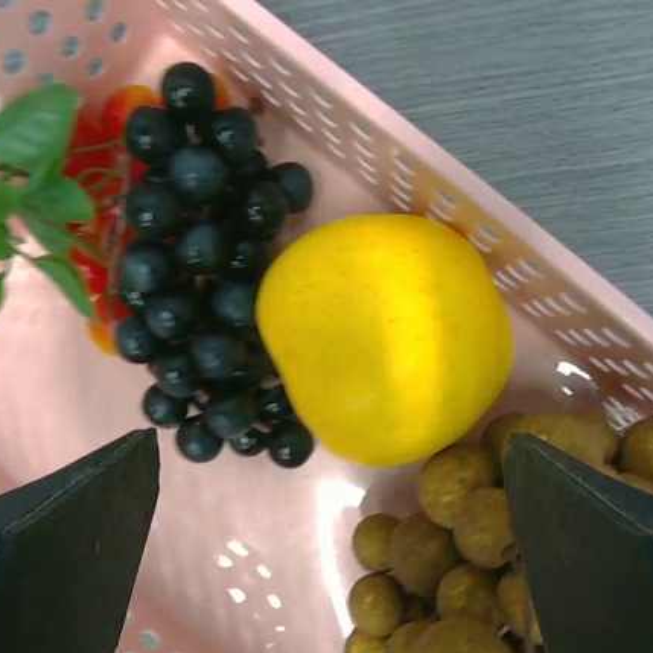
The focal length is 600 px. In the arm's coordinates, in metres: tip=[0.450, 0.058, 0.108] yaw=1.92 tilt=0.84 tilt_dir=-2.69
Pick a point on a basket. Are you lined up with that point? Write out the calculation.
Basket: at (361, 137)
Where the gripper would land if lowered straight down: (339, 429)
Gap right in the image ≈ 0.006 m
Gap up in the image ≈ 0.084 m
Image right, in the arm's axes = (cos(yaw), sin(yaw)) = (cos(1.92), sin(1.92)) = (-0.342, 0.940)
Image up, in the arm's axes = (-sin(yaw), cos(yaw)) = (-0.940, -0.342)
Move = gap right · image right + gap up · image up = 0.006 · (-0.342, 0.940) + 0.084 · (-0.940, -0.342) = (-0.081, -0.023) m
New position = tip + move = (0.450, 0.058) + (-0.081, -0.023) = (0.369, 0.035) m
Distance to move = √((-0.081)² + (-0.023)²) = 0.084 m
Lined up (within 0.02 m)? 0.084 ≥ 0.02, so no
